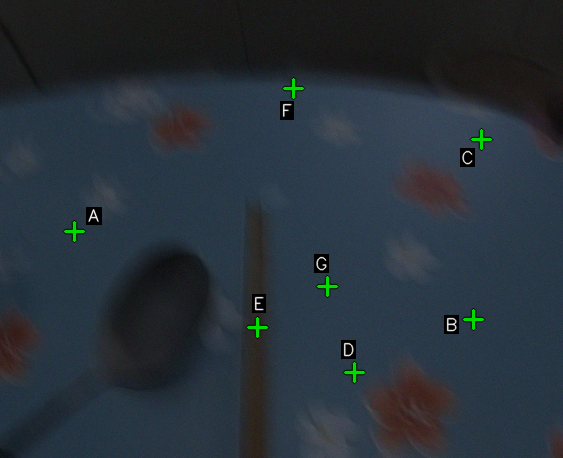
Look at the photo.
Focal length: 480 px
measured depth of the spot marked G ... 17cm
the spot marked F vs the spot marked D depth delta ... 8cm
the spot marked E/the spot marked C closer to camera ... the spot marked E
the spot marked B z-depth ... 16cm
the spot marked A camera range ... 19cm
